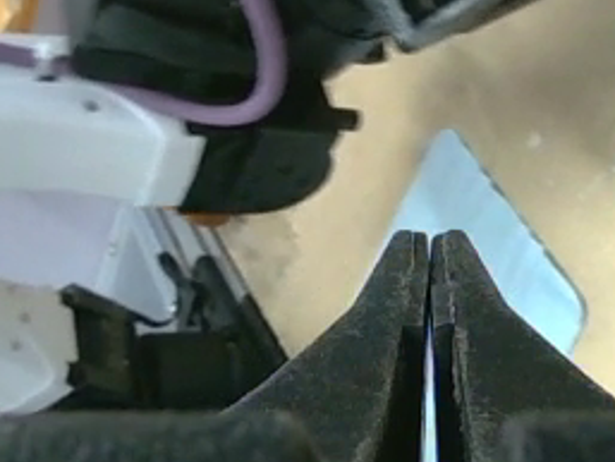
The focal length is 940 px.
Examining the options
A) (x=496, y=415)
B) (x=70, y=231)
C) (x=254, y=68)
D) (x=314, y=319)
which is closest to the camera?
(x=496, y=415)

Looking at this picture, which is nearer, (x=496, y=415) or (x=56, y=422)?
(x=56, y=422)

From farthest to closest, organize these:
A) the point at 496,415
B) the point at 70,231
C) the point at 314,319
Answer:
the point at 70,231 > the point at 314,319 > the point at 496,415

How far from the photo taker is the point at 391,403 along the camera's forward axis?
0.082m

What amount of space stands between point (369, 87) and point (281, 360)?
0.614 feet

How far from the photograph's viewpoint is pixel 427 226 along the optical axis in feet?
1.584

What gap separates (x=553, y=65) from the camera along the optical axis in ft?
1.321

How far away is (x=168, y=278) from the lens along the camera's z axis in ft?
2.438

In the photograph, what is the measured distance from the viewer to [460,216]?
458 mm

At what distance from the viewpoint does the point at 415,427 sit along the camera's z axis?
8.0 cm

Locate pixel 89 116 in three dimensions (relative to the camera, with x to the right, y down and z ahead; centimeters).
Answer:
(-8.3, -4.5, 37.3)

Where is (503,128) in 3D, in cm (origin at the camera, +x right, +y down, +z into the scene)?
(9.2, -4.8, 43.2)

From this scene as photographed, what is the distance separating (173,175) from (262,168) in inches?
1.44

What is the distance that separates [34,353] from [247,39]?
25.4 centimetres

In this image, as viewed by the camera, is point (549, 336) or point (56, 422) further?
point (549, 336)

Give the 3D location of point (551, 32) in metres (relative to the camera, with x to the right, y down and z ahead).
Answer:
(0.109, -0.088, 0.405)

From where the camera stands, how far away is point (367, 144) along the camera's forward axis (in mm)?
538

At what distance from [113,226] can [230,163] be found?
546 mm

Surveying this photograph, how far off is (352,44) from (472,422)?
0.295 metres

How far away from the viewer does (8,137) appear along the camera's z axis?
0.369 metres

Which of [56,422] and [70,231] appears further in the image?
[70,231]

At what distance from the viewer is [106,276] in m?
0.944

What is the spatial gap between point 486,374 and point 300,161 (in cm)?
32.4
